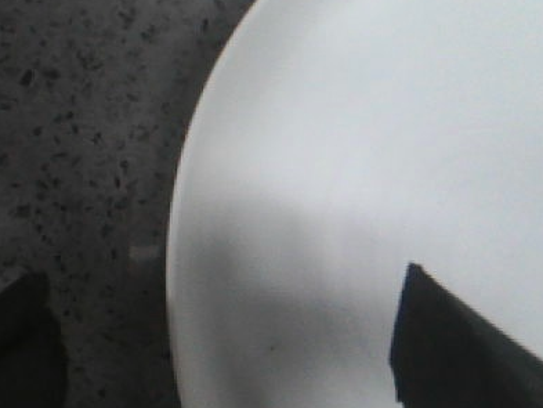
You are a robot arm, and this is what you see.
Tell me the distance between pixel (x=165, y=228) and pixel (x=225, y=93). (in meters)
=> 0.035m
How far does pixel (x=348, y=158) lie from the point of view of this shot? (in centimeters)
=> 17.1cm
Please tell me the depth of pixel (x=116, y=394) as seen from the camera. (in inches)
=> 5.9in
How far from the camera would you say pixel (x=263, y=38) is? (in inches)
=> 5.8in
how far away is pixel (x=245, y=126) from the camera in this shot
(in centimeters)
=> 15.3cm
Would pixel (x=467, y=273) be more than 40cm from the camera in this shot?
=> no
